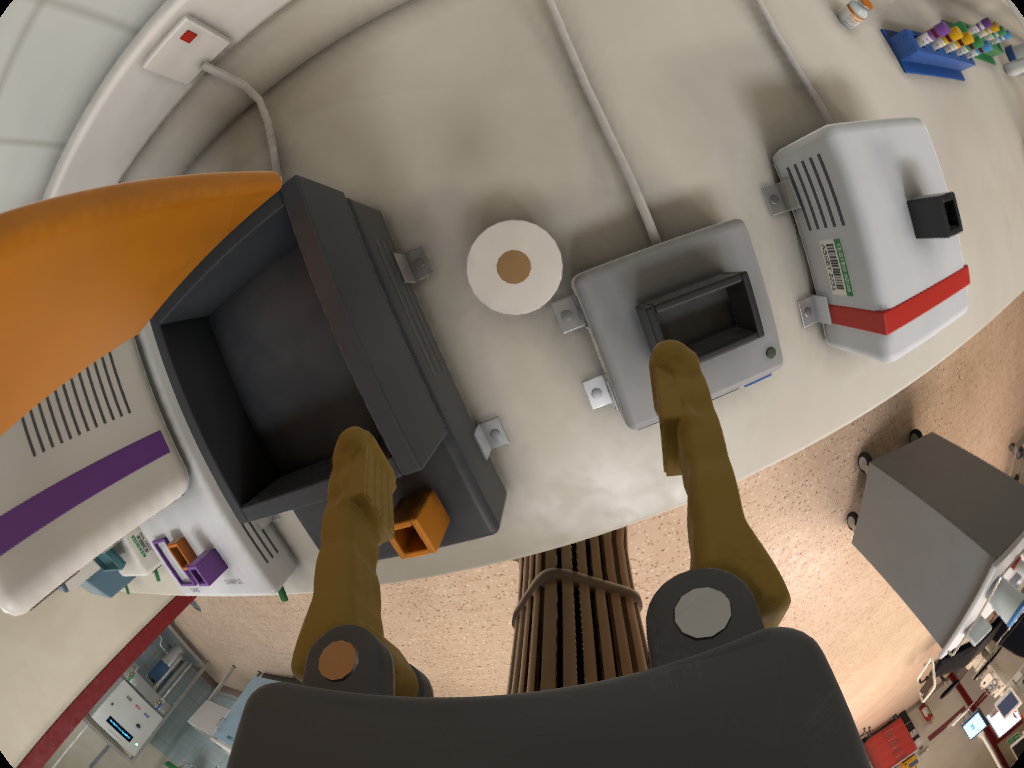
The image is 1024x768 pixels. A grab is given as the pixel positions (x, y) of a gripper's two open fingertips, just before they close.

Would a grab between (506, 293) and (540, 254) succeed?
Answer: No

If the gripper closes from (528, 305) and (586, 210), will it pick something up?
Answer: No

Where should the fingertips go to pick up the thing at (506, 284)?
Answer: [[489, 317], [545, 220]]

